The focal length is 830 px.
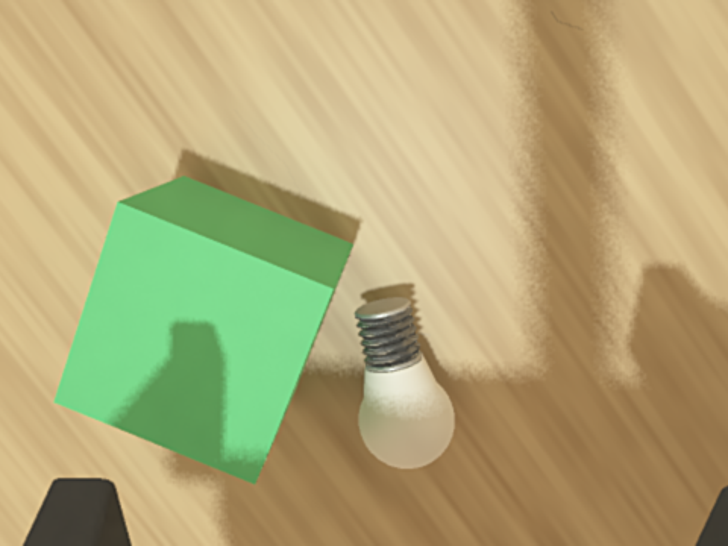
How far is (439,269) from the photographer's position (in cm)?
20.3

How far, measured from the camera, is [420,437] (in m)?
0.19

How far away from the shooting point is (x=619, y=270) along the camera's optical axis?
7.87 inches

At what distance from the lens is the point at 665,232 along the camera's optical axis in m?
0.20

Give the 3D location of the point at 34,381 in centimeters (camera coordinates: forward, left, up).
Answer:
(21.8, 8.8, -2.9)

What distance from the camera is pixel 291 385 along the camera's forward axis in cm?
16.5

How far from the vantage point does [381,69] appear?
0.635 feet

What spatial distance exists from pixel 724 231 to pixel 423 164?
71 mm

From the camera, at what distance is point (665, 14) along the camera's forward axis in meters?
0.19

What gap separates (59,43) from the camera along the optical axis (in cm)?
19.8

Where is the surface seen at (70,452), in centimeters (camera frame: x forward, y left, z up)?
(22.2, 7.9, -4.8)

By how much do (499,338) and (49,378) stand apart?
0.12m

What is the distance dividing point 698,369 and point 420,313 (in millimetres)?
68

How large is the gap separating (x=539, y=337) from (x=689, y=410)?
0.04 m
